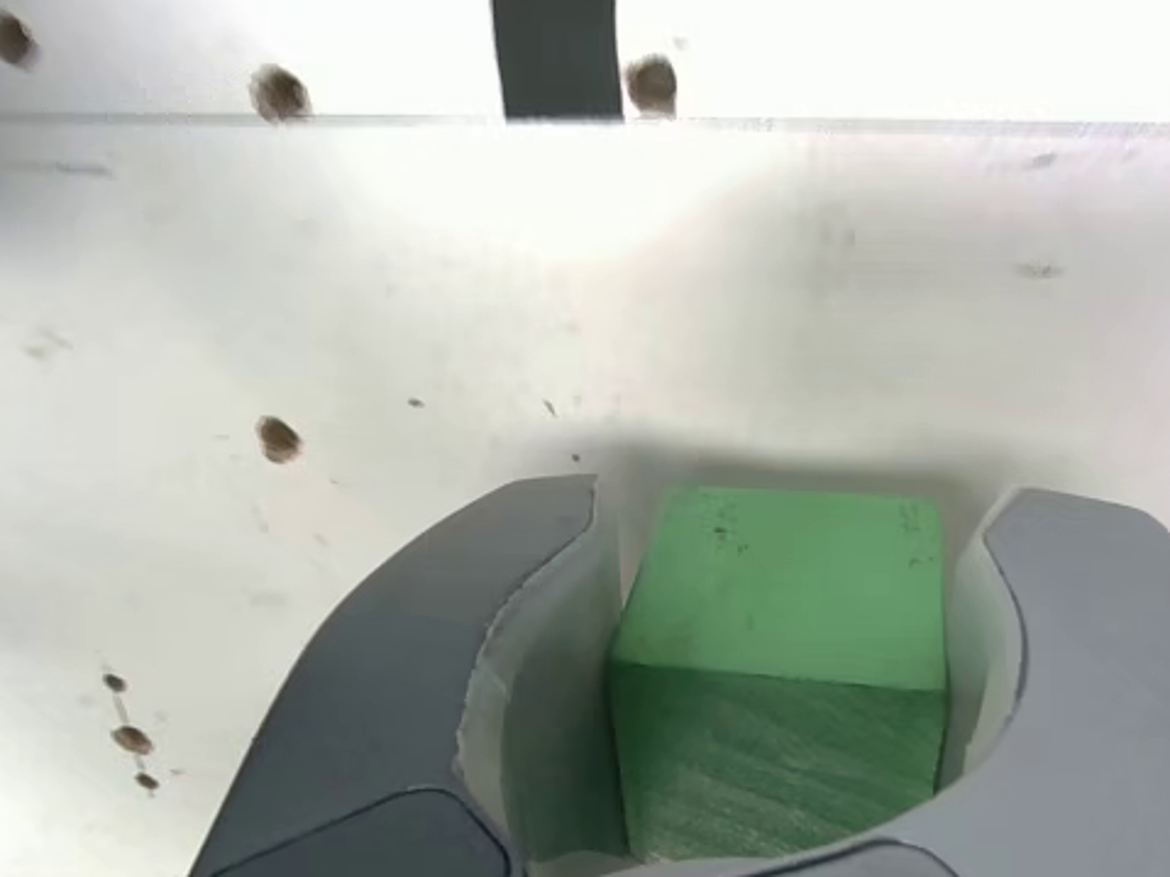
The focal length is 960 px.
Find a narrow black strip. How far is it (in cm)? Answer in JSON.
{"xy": [558, 47], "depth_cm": 14.9}
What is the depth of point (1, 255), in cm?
19.1
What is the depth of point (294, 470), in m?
0.20
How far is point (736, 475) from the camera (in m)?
0.18
